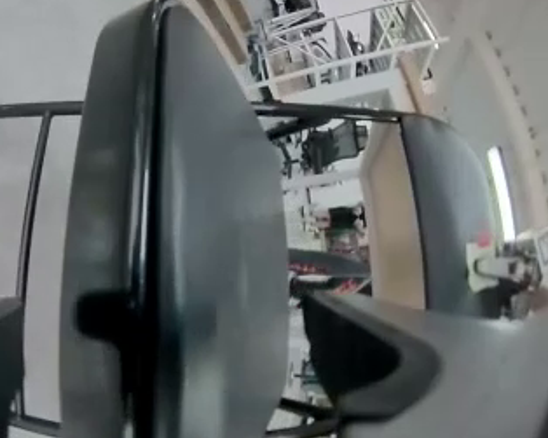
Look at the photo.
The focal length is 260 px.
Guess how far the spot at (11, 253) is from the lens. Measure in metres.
0.296 m
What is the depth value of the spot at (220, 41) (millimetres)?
1637 mm
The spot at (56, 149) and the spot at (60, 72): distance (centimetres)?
18.3 cm
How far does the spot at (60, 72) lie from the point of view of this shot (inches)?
14.6 in
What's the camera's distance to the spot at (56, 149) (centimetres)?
38.2 cm
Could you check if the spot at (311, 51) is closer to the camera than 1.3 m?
no
